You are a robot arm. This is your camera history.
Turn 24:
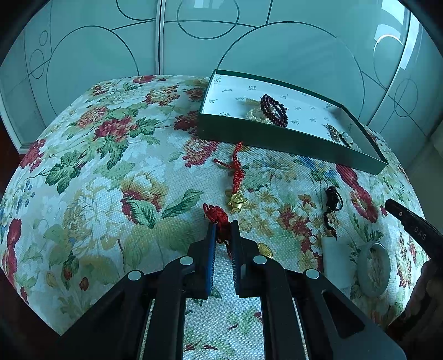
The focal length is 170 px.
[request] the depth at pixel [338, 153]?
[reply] roughly 7.8 inches
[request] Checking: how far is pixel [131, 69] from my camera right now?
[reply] roughly 14.1 inches
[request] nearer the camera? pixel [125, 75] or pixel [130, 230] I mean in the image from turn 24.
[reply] pixel [130, 230]
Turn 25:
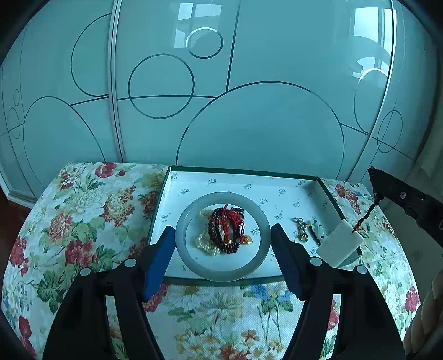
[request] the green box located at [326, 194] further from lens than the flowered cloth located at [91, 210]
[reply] yes
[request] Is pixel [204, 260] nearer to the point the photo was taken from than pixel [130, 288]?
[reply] no
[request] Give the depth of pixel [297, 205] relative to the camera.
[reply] roughly 12.8 inches
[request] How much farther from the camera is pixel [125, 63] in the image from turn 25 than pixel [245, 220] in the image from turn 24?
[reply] 4.0 inches
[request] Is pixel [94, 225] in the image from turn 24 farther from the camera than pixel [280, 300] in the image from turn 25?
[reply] no
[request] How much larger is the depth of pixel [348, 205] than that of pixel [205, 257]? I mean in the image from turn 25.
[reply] roughly 5.0 inches
